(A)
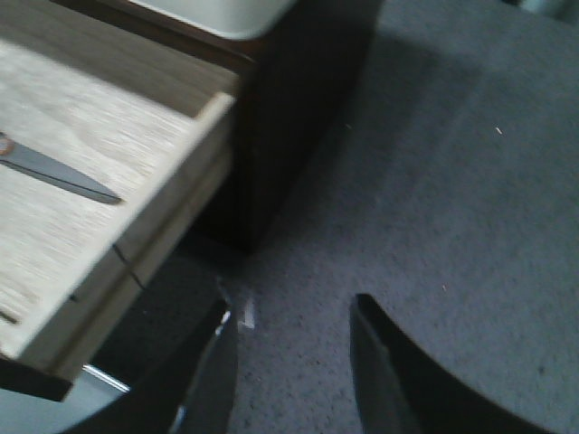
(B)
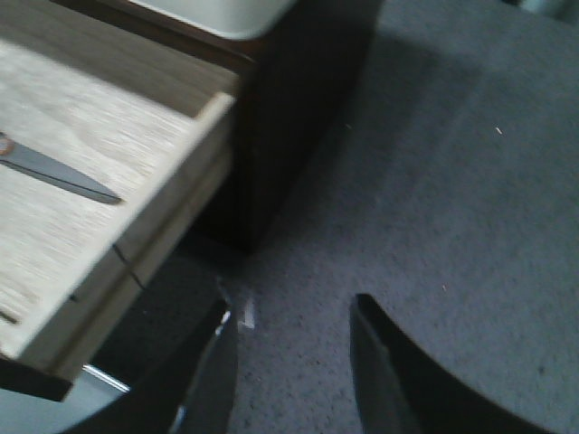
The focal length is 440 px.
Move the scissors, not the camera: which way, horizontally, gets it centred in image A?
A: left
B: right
B
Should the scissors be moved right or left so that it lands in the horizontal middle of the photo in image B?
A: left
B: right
B
